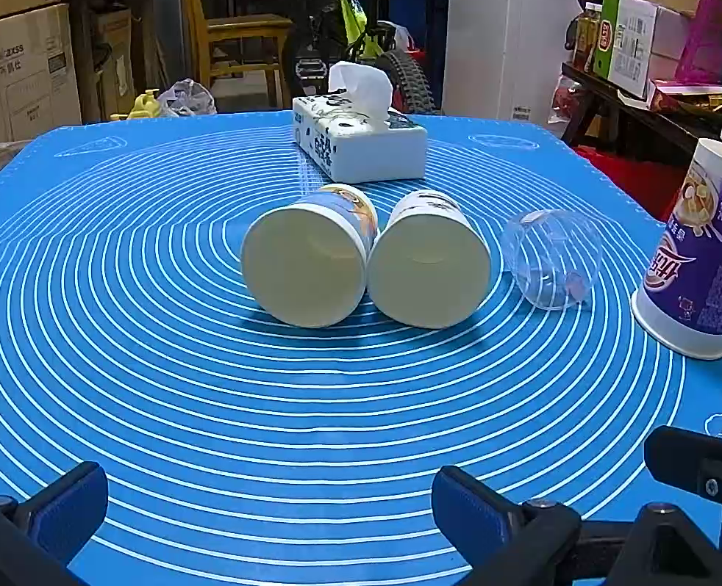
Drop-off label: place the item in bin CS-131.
What's the range from the camera to pixel (x=479, y=410)? Answer in mm. Answer in JSON.
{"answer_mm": 256}

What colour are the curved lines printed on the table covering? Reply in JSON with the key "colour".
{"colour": "white"}

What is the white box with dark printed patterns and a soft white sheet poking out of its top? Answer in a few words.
A tissue box

Tell me which of the purple paper cup seen at (x=706, y=256) and pixel (x=600, y=556) sits nearer to the lens. Answer in JSON.
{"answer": "pixel (x=600, y=556)"}

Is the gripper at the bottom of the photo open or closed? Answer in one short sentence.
The gripper is open.

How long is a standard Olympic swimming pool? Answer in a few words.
50 metres

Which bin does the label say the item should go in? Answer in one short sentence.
The item should go in bin CS-131.

